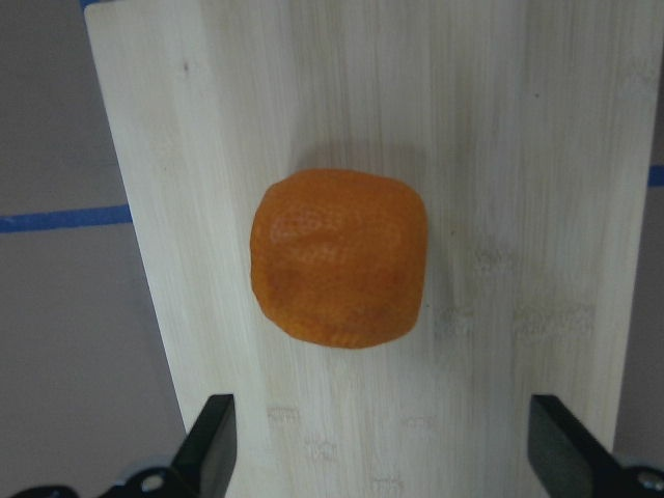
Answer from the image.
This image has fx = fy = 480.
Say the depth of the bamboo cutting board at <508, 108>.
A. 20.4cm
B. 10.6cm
A
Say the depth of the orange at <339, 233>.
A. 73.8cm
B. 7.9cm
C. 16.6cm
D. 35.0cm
C
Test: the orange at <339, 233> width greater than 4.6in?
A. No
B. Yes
A
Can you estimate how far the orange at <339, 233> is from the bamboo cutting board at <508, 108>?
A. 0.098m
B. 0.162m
A
